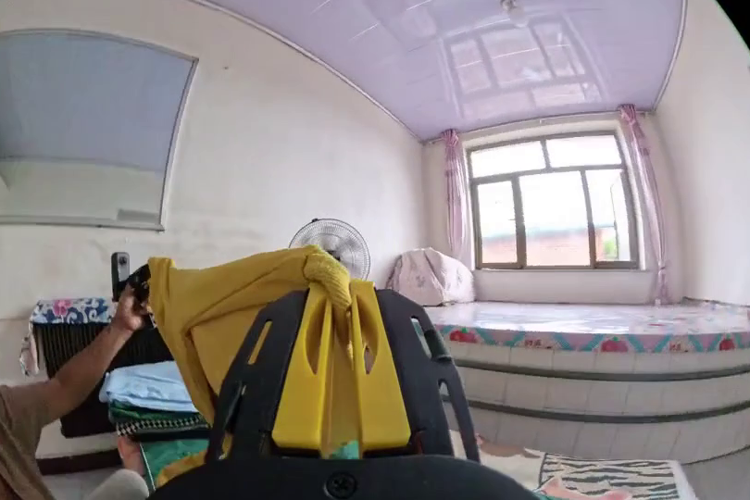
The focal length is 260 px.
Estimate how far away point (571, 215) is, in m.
3.338
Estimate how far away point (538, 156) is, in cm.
364.7
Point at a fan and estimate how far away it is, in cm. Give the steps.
Position in the image: (339, 240)
Endpoints: (303, 227), (369, 260)
Apparent size = √((369 − 303)² + (260 − 227)²) = 74 px
Actual size ≈ 60.2 cm
Distance = focal length × actual size / apparent size = 260 × 60.2 / 74 = 211.5 cm
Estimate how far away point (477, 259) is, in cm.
448.2
